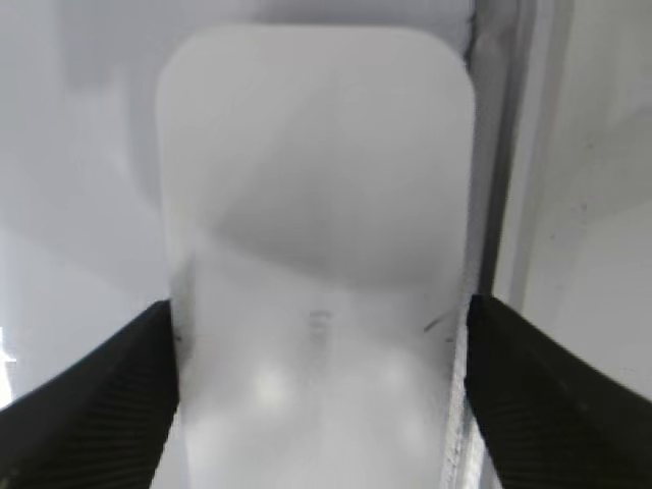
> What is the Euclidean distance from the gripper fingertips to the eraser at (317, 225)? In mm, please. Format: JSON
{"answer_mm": 32}
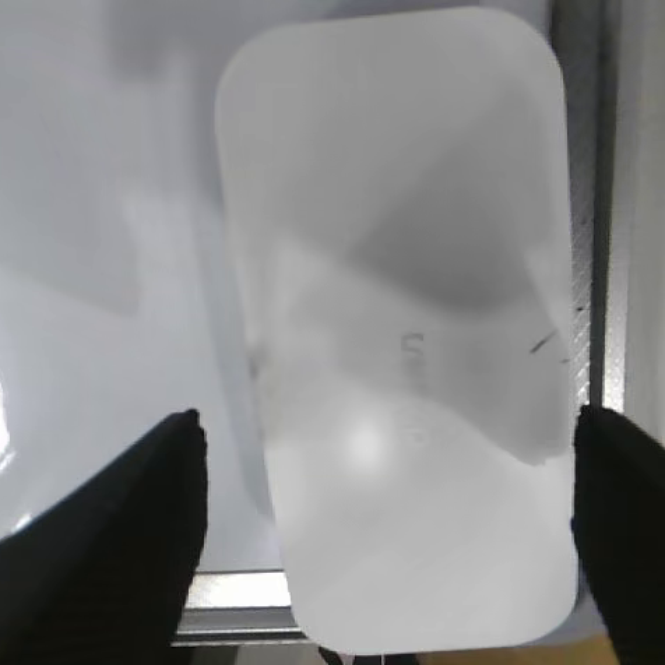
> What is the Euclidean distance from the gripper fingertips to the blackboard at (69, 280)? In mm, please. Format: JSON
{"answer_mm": 88}
